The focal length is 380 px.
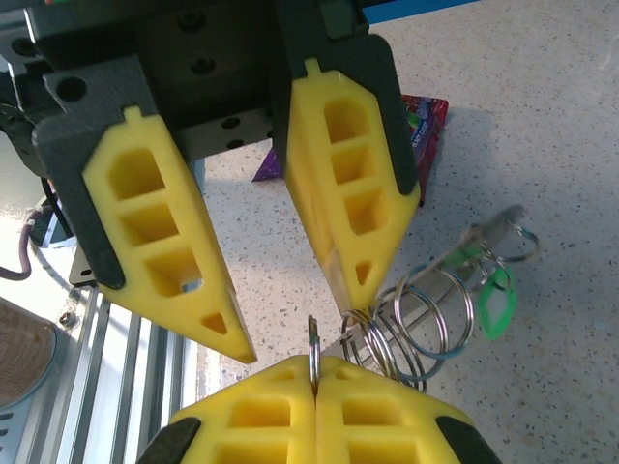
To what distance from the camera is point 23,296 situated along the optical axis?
0.341 meters

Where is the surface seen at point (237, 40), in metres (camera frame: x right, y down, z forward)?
(-0.019, -0.051, 0.099)

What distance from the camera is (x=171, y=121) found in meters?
0.120

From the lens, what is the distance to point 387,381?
76 millimetres

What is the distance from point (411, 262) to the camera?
11.88 inches

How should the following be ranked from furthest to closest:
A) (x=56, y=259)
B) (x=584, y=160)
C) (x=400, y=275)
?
(x=56, y=259) → (x=584, y=160) → (x=400, y=275)

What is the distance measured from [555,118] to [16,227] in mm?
565

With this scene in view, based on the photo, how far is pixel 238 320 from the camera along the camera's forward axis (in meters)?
0.090

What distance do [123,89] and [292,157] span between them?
1.90 inches

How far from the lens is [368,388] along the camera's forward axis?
0.073 metres

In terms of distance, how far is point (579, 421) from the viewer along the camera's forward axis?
0.223 metres

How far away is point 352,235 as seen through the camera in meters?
0.094

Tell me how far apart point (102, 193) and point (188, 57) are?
0.140ft

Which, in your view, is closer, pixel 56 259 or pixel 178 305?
pixel 178 305

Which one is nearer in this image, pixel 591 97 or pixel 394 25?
pixel 591 97

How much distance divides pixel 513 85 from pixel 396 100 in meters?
0.390

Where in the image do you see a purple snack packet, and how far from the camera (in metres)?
(426, 130), 0.351 metres

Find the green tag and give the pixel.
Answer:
(499,309)

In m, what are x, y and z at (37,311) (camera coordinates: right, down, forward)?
(-0.239, 0.066, 0.327)
